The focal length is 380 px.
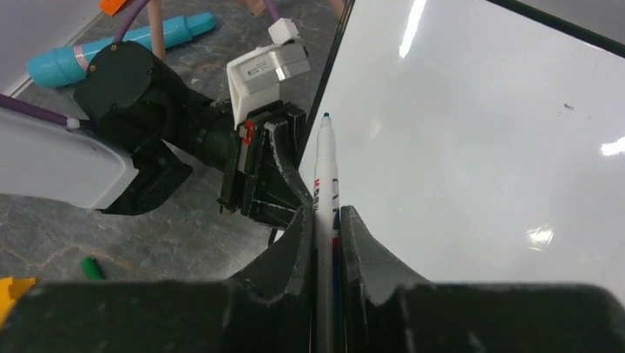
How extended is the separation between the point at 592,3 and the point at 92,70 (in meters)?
0.539

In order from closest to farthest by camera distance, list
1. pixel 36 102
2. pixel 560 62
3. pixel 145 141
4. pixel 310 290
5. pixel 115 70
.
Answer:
pixel 310 290 → pixel 560 62 → pixel 115 70 → pixel 145 141 → pixel 36 102

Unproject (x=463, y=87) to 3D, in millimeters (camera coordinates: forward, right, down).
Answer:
(239, 99, -59)

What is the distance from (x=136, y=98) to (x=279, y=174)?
12.4 cm

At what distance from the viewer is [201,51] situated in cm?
50.7

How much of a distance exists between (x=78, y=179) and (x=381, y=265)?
0.926ft

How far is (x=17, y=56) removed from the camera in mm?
548

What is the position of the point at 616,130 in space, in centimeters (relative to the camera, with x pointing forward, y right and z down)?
(20.8, 17.8, -2.7)

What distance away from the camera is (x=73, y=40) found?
1.789 ft

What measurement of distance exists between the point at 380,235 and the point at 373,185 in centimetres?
4.6

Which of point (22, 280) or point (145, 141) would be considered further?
point (22, 280)

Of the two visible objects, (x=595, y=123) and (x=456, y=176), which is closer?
(x=595, y=123)

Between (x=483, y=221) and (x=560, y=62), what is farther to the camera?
(x=483, y=221)

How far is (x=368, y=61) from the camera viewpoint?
0.263 metres

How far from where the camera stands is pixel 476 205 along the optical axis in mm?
265

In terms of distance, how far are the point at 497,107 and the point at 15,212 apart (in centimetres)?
53.7

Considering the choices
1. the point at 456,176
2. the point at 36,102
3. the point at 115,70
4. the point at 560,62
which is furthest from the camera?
the point at 36,102

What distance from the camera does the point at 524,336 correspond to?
0.030m

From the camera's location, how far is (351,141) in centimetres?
29.5

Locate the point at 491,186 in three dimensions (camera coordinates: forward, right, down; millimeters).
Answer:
(255, 125, 7)

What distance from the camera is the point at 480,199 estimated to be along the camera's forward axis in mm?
262

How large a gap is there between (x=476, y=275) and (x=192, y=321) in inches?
11.67

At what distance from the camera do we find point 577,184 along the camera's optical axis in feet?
0.748
